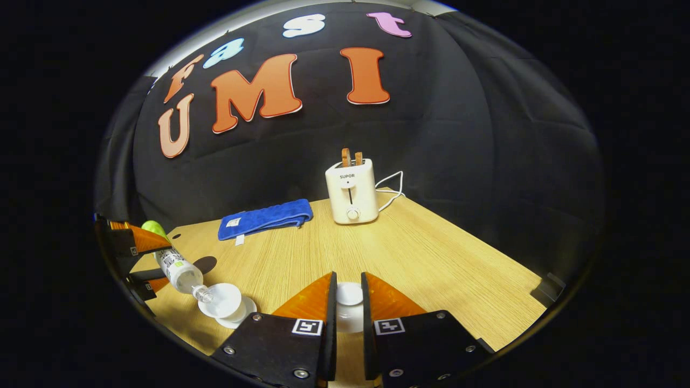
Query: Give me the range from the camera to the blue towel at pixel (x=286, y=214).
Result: 54.1 cm
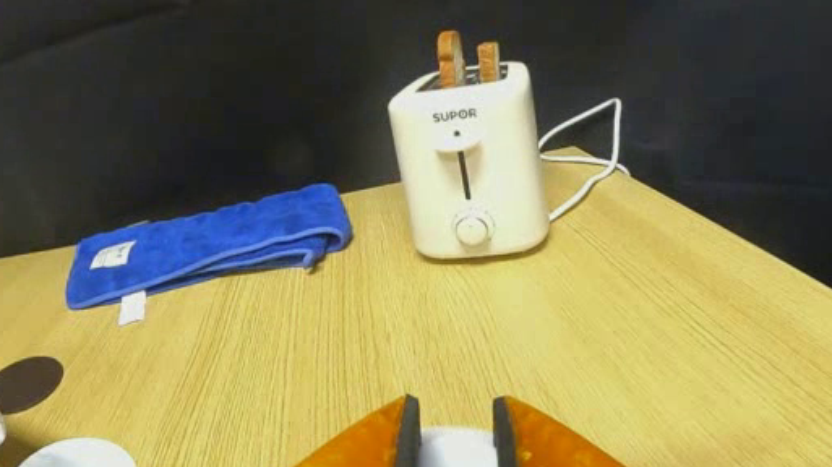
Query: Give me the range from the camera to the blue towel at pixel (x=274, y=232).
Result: 53.4 cm
